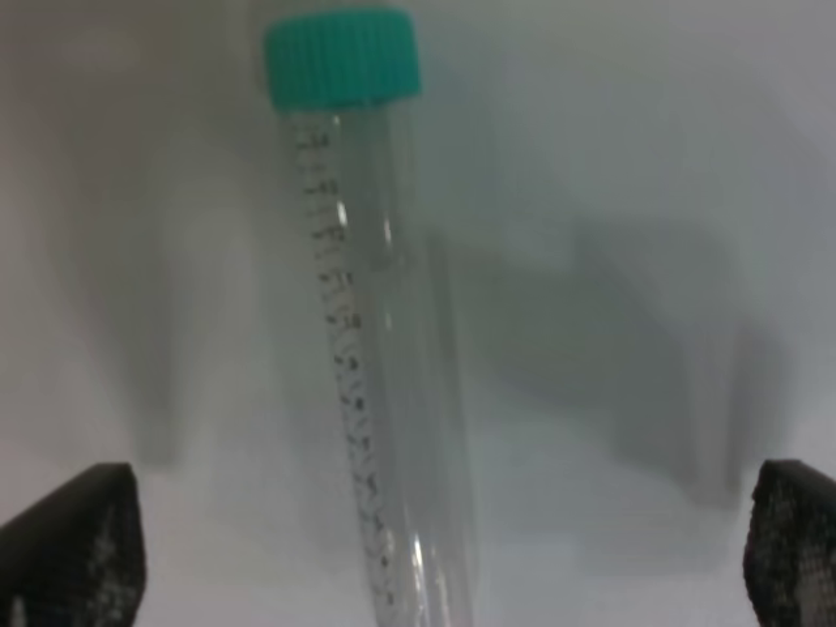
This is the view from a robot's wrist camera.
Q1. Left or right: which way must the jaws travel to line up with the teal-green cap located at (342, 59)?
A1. left

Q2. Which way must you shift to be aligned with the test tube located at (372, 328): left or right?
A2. left

